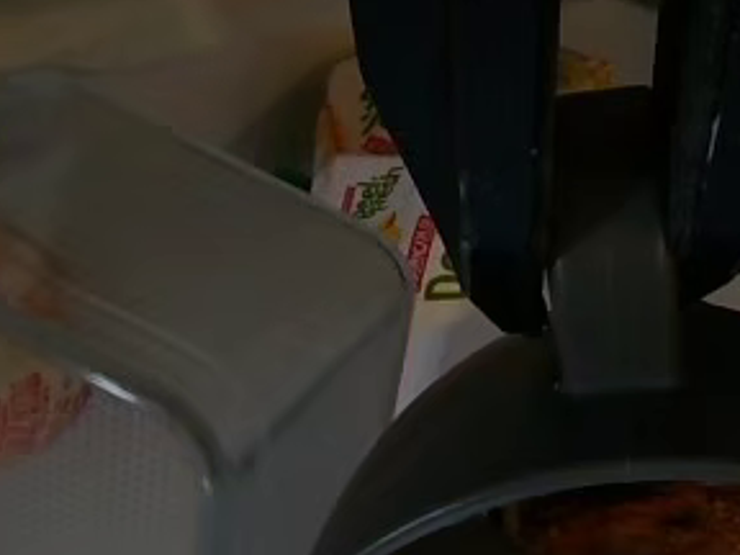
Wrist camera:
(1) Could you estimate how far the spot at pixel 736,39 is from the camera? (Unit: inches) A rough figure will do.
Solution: 3in
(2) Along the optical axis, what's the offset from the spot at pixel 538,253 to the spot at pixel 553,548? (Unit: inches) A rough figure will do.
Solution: 2in
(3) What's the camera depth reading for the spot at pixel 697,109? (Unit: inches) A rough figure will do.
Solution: 3in
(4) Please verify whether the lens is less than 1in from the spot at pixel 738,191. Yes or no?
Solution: no
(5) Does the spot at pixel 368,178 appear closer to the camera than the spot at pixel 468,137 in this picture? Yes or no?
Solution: no
